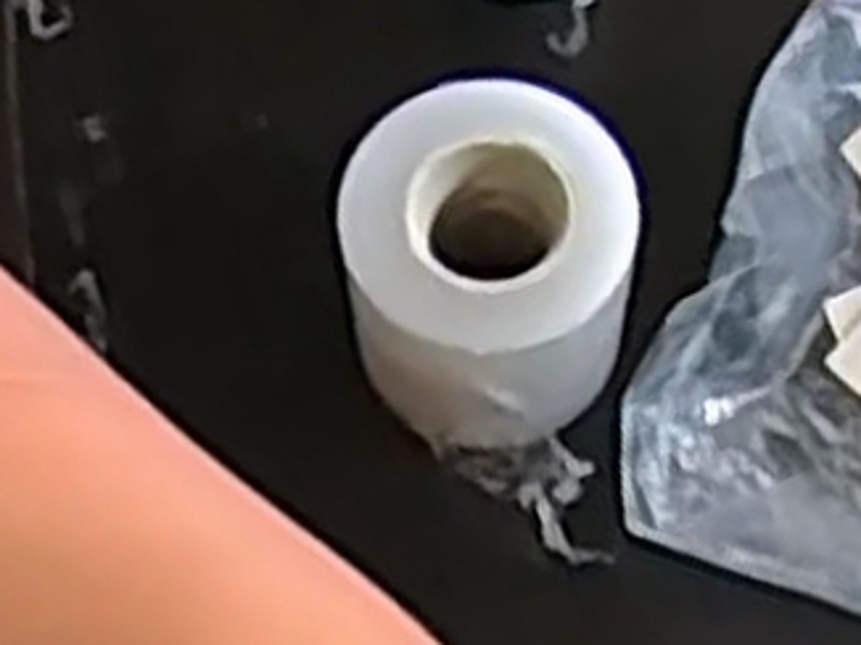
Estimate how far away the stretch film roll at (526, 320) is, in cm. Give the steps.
Endpoints: (487, 77), (487, 450)
True span ≈ 8.3 cm
Span in the image = 450 - 77 = 373 px
Focal length ≈ 2060 px
Depth = focal length * true span / span in the image = 2060 * 8.3 / 373 = 45.8 cm
